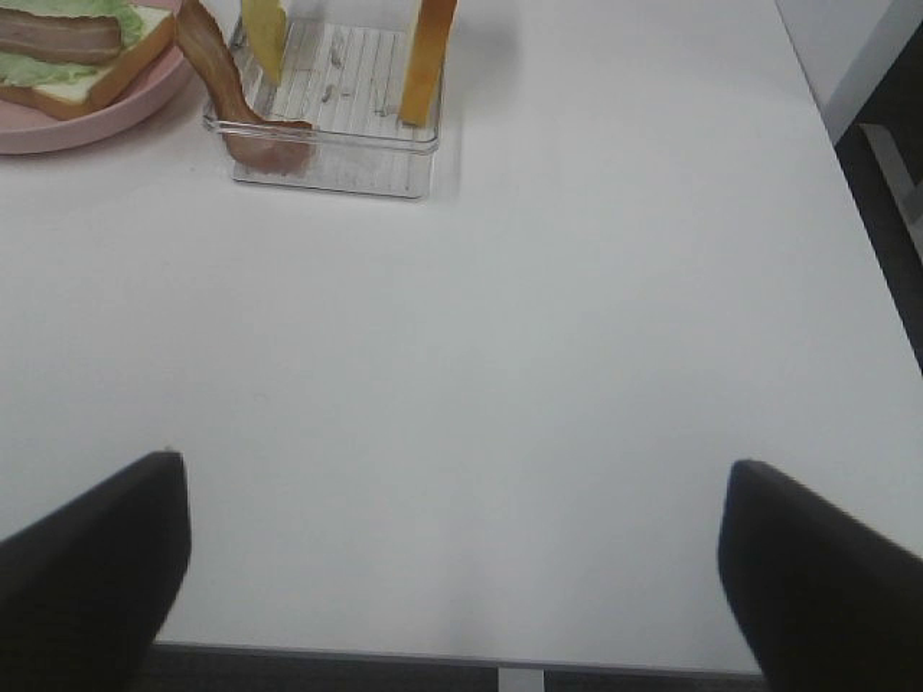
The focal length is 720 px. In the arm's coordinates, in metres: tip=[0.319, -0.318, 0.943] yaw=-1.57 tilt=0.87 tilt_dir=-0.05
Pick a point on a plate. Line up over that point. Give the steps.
Plate: at (31, 130)
Spot straight below the gripper: (424, 637)
Error right in the image ≈ -0.225 m
Error up in the image ≈ 0.262 m
Image right, in the arm's axes = (cos(yaw), sin(yaw)) = (cos(-1.57), sin(-1.57)) = (0.001, -1.000)
Image up, in the arm's axes = (-sin(yaw), cos(yaw)) = (1.000, 0.001)
Move = error right · image right + error up · image up = -0.225 · (0.001, -1.000) + 0.262 · (1.000, 0.001) = (0.262, 0.225) m
New position = tip + move = (0.319, -0.318) + (0.262, 0.225) = (0.581, -0.093) m
Length of the move = √(0.262² + 0.225²) = 0.345 m
Lined up already (within 0.02 m)? 0.345 ≥ 0.02, so no
